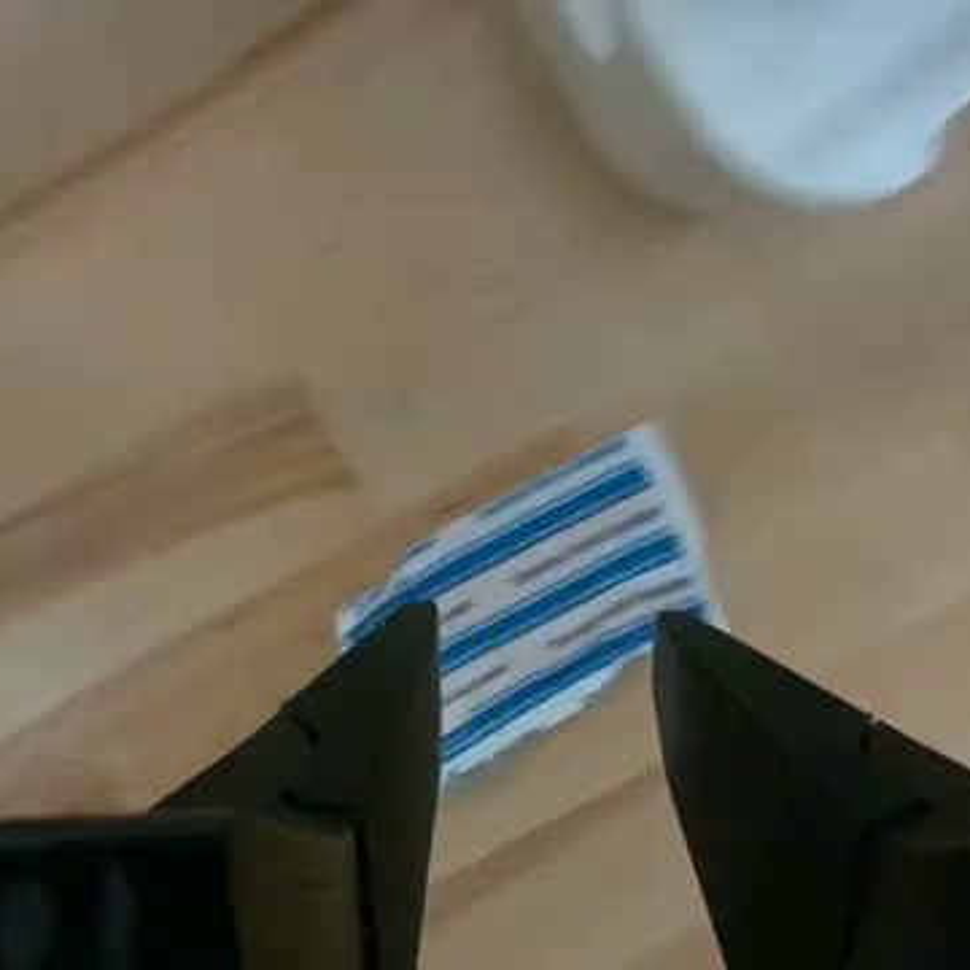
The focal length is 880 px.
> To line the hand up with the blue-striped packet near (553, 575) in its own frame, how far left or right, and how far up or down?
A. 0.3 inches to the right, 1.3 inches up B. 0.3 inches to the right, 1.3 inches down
B.
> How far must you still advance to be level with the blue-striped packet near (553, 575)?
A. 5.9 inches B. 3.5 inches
B.
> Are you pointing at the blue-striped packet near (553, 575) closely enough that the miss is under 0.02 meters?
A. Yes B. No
B.
